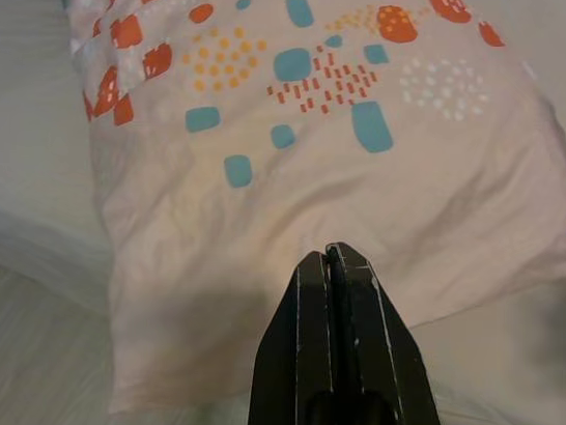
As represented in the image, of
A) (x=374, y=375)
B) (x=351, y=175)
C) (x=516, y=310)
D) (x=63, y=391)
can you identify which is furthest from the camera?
(x=63, y=391)

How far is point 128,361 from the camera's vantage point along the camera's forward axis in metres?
0.262

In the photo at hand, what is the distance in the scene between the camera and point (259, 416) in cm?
6.5

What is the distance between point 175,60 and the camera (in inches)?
11.86

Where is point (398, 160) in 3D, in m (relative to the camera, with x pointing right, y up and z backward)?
(0.071, 0.032, -0.258)

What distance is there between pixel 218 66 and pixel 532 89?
225 mm

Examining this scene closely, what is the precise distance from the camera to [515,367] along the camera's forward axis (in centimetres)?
33.1

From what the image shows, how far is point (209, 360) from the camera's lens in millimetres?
260

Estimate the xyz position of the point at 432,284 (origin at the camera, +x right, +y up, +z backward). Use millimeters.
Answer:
(95, -46, -264)

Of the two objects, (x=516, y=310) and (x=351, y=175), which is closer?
(x=351, y=175)

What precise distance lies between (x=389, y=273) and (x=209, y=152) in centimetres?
13.6

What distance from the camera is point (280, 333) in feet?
0.261

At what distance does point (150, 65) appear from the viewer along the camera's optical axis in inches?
12.29

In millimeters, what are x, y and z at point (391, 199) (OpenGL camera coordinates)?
(66, 8, -254)

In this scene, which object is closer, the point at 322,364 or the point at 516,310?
the point at 322,364

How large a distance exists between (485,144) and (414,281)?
102mm

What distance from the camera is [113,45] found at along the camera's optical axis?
33.7cm

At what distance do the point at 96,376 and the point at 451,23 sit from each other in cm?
82.6

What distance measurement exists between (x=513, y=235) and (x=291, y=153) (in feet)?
0.505

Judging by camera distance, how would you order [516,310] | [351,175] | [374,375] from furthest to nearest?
1. [516,310]
2. [351,175]
3. [374,375]

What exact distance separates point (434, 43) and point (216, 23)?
15.5 centimetres

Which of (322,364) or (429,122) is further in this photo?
(429,122)

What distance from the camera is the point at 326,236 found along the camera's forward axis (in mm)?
250
